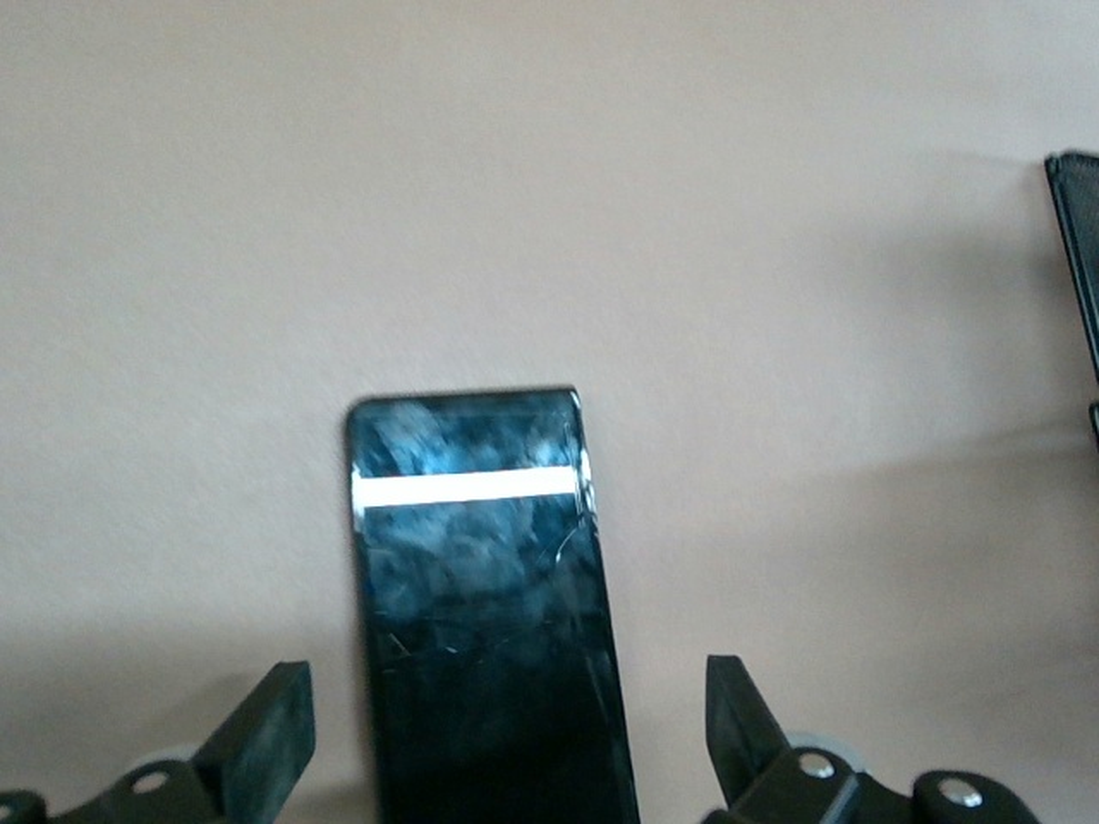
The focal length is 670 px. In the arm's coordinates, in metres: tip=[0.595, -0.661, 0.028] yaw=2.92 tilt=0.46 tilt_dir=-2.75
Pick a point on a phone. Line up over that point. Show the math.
Phone: pixel (481, 599)
Spot straight below the gripper: (483, 654)
Error right in the picture ≈ 0.000 m
Error up in the picture ≈ 0.015 m
Picture right, in the arm's axes = (cos(yaw), sin(yaw)) = (cos(2.92), sin(2.92)) = (-0.976, 0.220)
Picture up, in the arm's axes = (-sin(yaw), cos(yaw)) = (-0.220, -0.976)
Move = error right × picture right + error up × picture up = 0.000 × (-0.976, 0.220) + 0.015 × (-0.220, -0.976) = (-0.003, -0.015) m
Goal = tip + move = (0.595, -0.661) + (-0.003, -0.015) = (0.592, -0.676) m
Length of the move = √((-0.003)² + (-0.015)²) = 0.015 m
Lined up before moving (within 0.02 m)? 0.015 < 0.02, so yes
